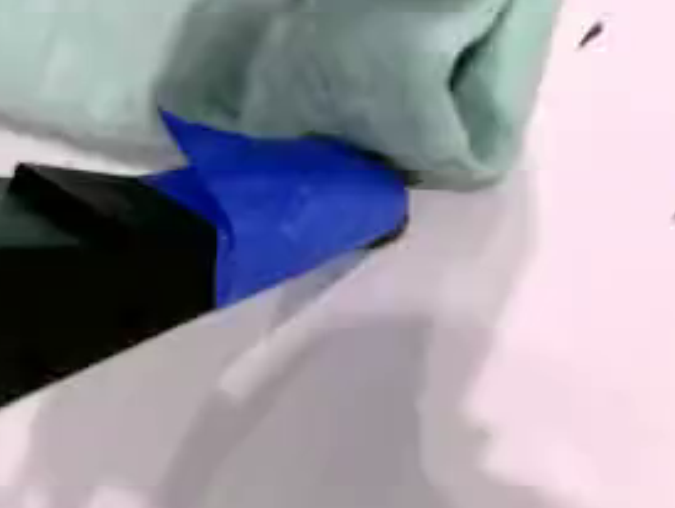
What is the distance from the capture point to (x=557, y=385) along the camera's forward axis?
107mm

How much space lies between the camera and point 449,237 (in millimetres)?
115

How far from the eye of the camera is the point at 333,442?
0.392 ft

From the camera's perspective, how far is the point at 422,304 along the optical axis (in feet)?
0.38

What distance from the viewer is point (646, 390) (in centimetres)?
10.2

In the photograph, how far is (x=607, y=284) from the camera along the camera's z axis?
10.5 centimetres

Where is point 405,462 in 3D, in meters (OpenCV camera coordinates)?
(0.007, 0.025, 0.114)

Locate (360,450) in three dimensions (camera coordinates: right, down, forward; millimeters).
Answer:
(3, 24, 117)

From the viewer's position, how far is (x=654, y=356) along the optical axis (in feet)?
0.33

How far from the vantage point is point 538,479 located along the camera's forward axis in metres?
0.11

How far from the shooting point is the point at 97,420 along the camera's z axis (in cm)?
13.8

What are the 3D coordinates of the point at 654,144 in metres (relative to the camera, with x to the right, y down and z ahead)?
(0.032, -0.012, 0.105)
